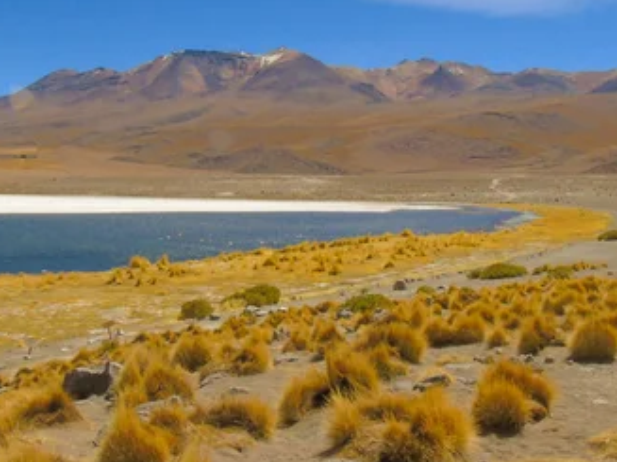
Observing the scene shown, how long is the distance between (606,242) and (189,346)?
25.4 metres

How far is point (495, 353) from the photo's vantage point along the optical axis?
1040 cm

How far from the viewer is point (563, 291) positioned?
15.1 meters

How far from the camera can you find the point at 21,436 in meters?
7.40

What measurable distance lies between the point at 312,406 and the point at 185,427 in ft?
4.84

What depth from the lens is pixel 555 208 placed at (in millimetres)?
68230

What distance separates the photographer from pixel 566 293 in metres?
14.6

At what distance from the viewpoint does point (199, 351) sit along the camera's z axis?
11583mm

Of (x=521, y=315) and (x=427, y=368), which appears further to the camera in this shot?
(x=521, y=315)

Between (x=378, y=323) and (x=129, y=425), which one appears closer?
(x=129, y=425)

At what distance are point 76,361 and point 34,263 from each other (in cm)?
2248

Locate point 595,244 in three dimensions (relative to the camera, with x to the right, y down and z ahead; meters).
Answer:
(11.36, 0.52, 32.42)

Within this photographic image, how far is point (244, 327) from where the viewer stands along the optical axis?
14.9 m

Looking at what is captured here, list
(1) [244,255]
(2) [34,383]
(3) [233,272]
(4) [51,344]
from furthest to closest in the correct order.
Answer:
(1) [244,255], (3) [233,272], (4) [51,344], (2) [34,383]

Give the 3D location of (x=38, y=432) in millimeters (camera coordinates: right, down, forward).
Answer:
(-2581, 1931, 7906)

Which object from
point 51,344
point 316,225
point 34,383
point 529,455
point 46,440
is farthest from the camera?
point 316,225

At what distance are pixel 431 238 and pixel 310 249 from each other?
6.57m

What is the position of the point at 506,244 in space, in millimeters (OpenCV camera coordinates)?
(8666, 576, 35817)

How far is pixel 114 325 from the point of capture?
18.4 metres

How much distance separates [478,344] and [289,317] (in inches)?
199

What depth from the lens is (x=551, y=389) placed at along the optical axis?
7.42m

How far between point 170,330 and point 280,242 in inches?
1153

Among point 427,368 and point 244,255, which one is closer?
point 427,368
